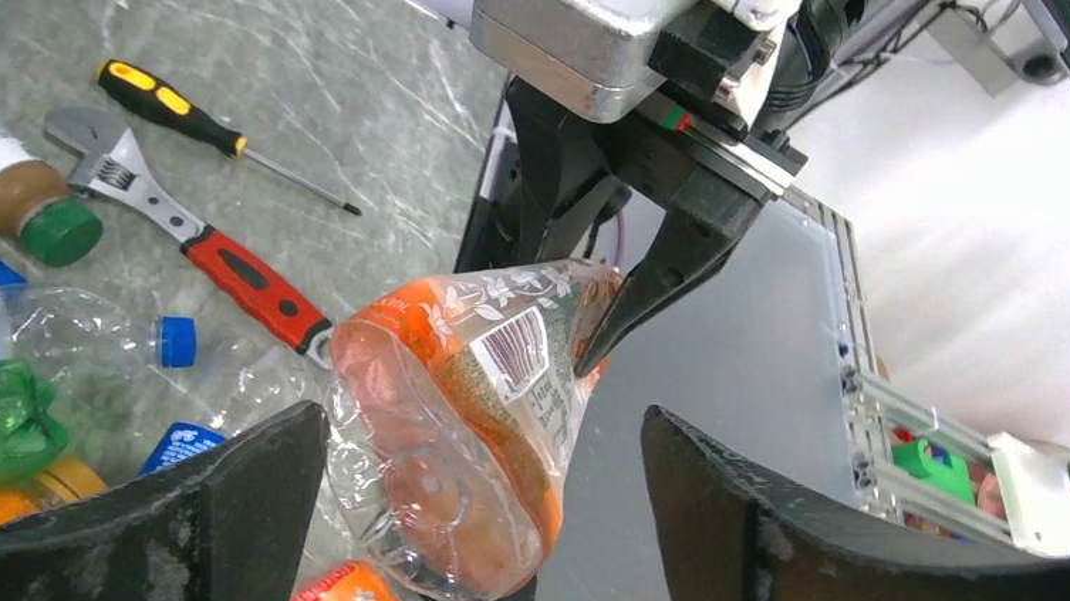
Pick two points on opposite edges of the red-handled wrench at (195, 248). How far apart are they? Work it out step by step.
Real span: about 23.3 cm
Edges: (53, 110), (305, 354)
Span in pixels = sqrt((305 - 53)^2 + (354 - 110)^2) = 351 px
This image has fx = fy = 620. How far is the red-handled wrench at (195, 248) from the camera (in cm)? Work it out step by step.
Depth = focal length * real span / span in pixels = 620 * 23.3 / 351 = 41.2 cm
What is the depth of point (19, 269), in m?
0.37
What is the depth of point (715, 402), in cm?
62.8
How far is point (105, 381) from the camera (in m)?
0.37
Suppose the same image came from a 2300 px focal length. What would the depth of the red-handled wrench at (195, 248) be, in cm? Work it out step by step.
Depth = focal length * real span / span in pixels = 2300 * 23.3 / 351 = 152.7 cm
